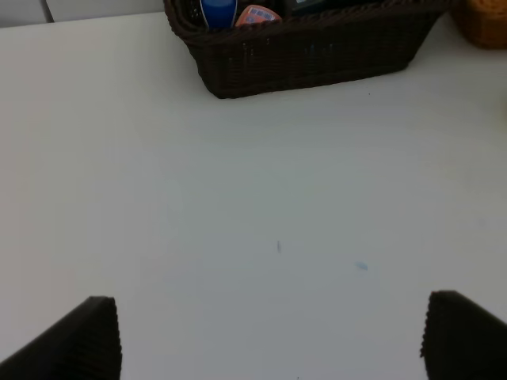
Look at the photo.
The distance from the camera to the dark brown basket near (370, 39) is 46 centimetres.
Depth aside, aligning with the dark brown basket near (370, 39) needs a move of 11 centimetres right and 3 centimetres up.
